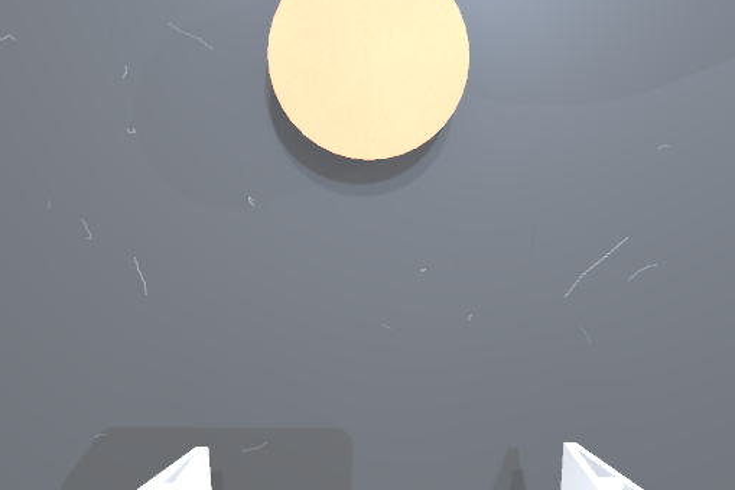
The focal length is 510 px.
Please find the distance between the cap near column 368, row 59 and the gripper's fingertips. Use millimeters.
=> 93 millimeters.
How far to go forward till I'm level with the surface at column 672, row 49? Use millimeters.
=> 28 millimeters.
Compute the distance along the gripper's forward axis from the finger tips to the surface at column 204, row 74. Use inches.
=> 1.0 inches.
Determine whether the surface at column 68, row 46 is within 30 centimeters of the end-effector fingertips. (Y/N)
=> Y.
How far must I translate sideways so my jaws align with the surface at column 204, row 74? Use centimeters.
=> Left: 4.4 centimeters.
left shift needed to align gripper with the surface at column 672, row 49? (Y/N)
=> N.
